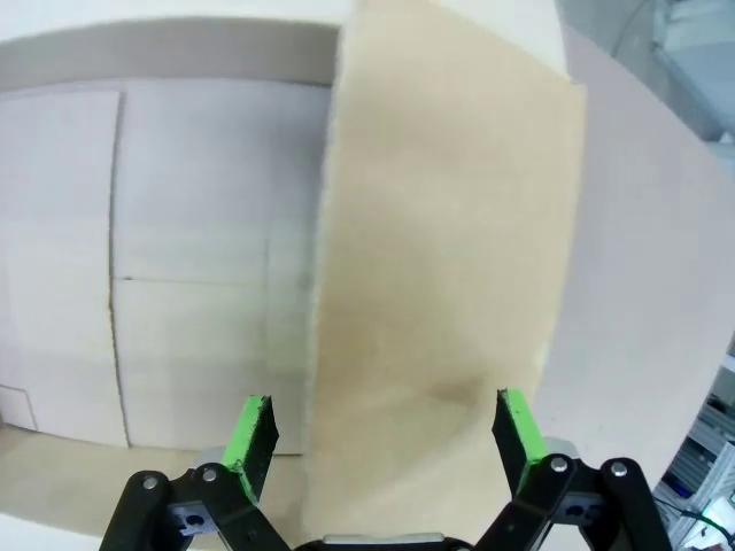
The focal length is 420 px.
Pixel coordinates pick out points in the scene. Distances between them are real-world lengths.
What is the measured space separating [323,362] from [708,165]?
1.388ft

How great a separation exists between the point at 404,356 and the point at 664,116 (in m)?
0.33

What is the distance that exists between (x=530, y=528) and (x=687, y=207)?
379 mm

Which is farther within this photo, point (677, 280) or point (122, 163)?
point (677, 280)

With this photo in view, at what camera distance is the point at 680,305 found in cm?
34.2

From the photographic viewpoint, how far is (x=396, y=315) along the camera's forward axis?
137 mm

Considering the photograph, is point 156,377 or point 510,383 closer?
point 510,383

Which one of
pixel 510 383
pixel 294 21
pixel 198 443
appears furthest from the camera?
pixel 198 443

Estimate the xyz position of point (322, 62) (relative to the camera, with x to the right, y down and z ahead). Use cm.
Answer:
(-2.2, -10.4, 17.5)

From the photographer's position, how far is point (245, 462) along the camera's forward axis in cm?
11.4

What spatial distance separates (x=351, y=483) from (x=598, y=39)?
1.50 metres

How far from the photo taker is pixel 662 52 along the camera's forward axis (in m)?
1.12

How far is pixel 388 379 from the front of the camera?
0.463 ft

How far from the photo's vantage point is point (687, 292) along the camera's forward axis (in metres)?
0.34

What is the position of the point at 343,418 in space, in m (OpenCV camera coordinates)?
(-0.008, 0.046, 0.138)

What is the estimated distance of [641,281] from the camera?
0.32m

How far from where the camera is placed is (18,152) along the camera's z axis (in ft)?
0.61

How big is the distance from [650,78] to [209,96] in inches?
63.09

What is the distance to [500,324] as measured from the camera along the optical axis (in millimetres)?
159

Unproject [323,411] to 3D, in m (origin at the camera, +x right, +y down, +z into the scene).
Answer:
(-0.015, 0.042, 0.134)

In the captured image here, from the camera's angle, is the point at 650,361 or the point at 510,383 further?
the point at 650,361

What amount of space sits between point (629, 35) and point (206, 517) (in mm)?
1687

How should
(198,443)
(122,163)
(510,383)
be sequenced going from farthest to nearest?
(198,443), (122,163), (510,383)
